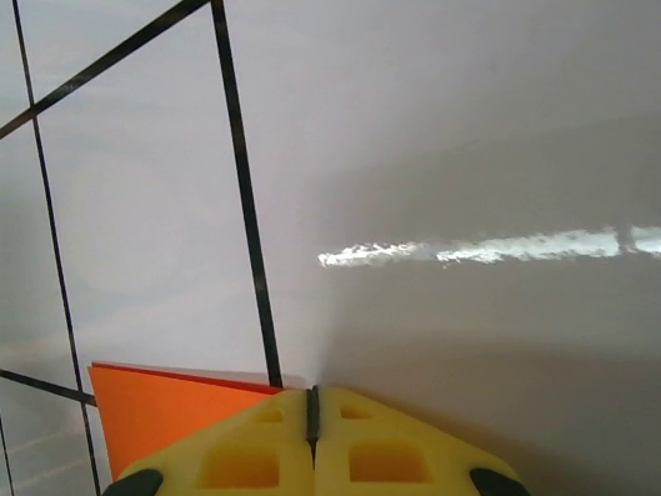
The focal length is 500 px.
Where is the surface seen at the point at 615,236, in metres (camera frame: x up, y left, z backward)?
(0.001, -0.035, -0.063)

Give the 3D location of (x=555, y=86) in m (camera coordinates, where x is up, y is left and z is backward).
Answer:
(0.021, -0.029, -0.064)

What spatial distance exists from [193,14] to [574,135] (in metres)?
0.08

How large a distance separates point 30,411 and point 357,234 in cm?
19.0

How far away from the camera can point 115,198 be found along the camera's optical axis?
13.5 cm

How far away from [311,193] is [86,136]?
8.7 cm

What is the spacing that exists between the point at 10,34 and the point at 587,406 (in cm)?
20.0

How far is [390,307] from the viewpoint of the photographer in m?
0.08

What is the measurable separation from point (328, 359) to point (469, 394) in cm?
2.8

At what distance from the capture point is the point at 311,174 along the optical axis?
9.1cm

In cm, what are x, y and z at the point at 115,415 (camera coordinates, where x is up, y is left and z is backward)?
(-5.3, 6.7, -15.2)

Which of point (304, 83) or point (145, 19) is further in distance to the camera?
point (145, 19)

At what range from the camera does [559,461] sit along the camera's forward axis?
0.07m

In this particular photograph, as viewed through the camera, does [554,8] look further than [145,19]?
No

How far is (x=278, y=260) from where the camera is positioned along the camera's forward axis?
99mm

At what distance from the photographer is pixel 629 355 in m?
0.06

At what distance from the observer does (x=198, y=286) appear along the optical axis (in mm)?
117

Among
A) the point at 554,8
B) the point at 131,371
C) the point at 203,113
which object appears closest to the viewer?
the point at 554,8

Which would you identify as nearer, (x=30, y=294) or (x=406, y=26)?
(x=406, y=26)

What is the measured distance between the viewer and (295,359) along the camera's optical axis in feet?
0.33

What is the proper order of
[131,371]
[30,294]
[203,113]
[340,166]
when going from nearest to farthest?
[340,166], [203,113], [131,371], [30,294]

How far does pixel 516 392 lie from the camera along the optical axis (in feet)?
0.24

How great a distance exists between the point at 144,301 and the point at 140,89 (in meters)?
0.06
